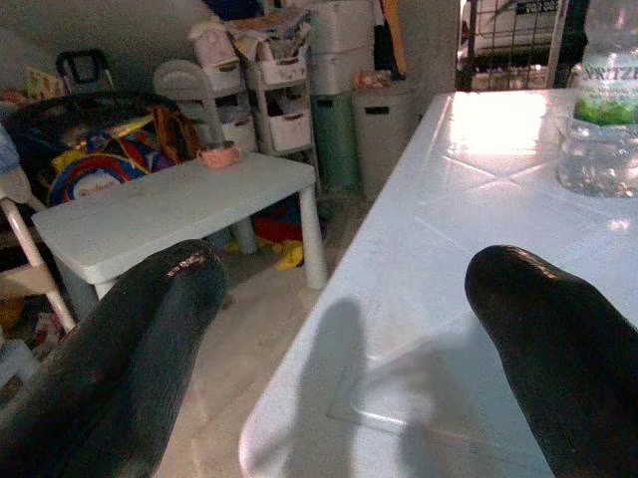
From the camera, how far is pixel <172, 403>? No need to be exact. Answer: 73 millimeters.
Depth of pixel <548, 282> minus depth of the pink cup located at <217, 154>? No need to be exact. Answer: -1228 millimeters.
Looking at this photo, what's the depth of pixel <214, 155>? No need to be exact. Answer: 1306 millimeters.
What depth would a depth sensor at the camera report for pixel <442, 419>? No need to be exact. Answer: 147 millimeters.
